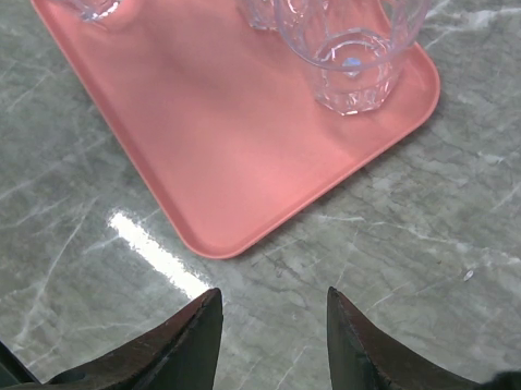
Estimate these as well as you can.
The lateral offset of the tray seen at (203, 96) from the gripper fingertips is 6.3cm left.
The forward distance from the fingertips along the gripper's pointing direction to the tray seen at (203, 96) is 22.5cm.
